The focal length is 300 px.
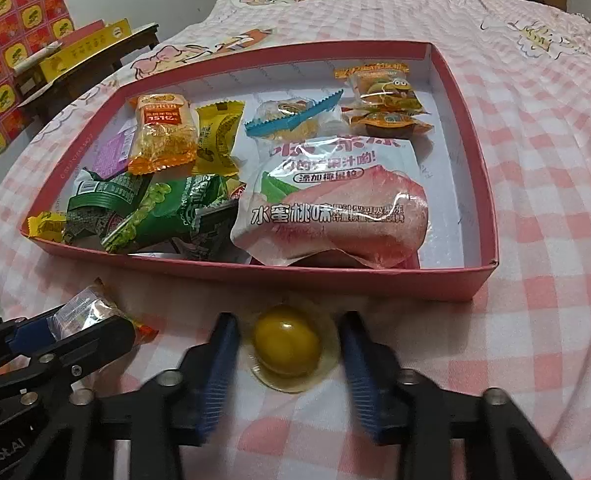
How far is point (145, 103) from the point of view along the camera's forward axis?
186mm

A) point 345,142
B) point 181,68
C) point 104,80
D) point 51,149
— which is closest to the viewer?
point 345,142

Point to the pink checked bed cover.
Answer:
[562,355]

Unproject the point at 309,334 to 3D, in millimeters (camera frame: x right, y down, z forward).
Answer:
(5, 34, 108)

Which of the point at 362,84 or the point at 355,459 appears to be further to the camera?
the point at 362,84

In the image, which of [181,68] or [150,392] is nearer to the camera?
[150,392]

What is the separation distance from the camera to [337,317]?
11.6 cm

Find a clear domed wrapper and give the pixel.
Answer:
(288, 348)

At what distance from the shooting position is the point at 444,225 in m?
0.13

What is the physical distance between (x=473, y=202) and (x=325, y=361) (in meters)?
0.09

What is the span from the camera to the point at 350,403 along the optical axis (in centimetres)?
9.7

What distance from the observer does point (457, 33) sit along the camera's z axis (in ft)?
1.16

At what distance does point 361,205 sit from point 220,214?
53 mm

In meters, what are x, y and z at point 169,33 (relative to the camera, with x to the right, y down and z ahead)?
(-0.848, -1.407, 1.589)

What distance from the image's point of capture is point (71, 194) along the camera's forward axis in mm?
149

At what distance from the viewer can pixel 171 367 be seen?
4.61 inches

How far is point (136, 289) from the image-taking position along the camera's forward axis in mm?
143

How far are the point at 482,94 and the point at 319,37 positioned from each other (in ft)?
0.78

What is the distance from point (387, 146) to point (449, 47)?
0.27 m
